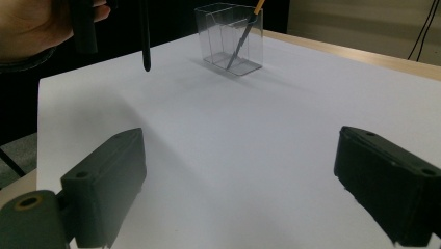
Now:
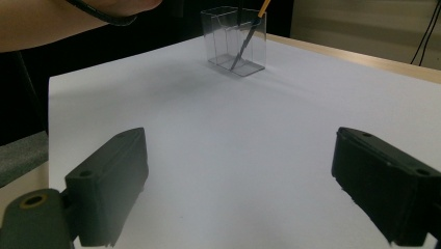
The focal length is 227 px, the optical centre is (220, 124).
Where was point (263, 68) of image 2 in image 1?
[260, 67]
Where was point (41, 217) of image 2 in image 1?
on the gripper
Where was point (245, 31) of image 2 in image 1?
[241, 29]
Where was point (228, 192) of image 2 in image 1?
[225, 199]
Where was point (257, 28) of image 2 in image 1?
[253, 25]
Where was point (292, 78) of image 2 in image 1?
[290, 76]
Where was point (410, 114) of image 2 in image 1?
[411, 113]
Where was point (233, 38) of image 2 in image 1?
[229, 36]
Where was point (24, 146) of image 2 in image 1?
[20, 147]
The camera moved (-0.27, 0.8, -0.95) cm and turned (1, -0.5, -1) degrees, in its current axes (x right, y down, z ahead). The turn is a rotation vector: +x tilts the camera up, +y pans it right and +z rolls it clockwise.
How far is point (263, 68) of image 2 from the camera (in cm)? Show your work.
Match in image 1: (260, 67)
Lens distortion: small
With the camera's turn undone = (260, 67) rotated by (-1, 0.5, 1) degrees = (263, 72)
Parallax in y = 72 - 68 = 4 px, too small to triangulate
Depth by eye ~ 42.7 cm
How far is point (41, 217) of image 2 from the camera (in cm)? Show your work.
Match in image 1: it moves with the camera, so can't triangulate
Depth by eye ~ 5.3 cm
